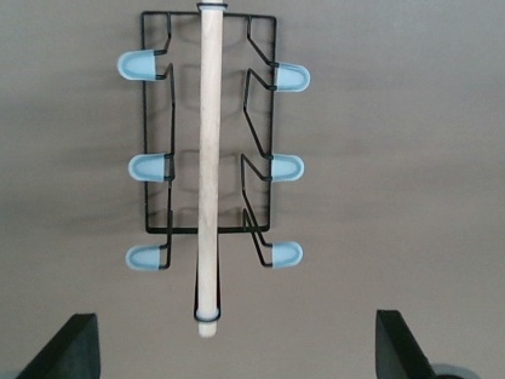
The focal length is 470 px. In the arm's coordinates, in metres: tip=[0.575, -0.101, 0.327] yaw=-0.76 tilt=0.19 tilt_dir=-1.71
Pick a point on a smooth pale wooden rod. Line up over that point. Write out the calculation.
Smooth pale wooden rod: pixel (206, 158)
Where the gripper would land: (222, 126)
Error right in the picture ≈ -0.014 m
Error up in the picture ≈ 0.016 m (as if seen from straight overhead; perspective puts the point's pixel below the landing spot)
Picture right, in the arm's axes = (cos(yaw), sin(yaw)) = (cos(-0.76), sin(-0.76)) = (0.725, -0.689)
Picture up, in the arm's axes = (-sin(yaw), cos(yaw)) = (0.689, 0.725)
Move = error right × picture right + error up × picture up = -0.014 × (0.725, -0.689) + 0.016 × (0.689, 0.725) = (0.001, 0.021) m
Goal = tip + move = (0.575, -0.101) + (0.001, 0.021) = (0.576, -0.080) m
Distance to move = √(0.001² + 0.021²) = 0.021 m
Lined up already (within 0.02 m)? 0.021 ≥ 0.02, so no
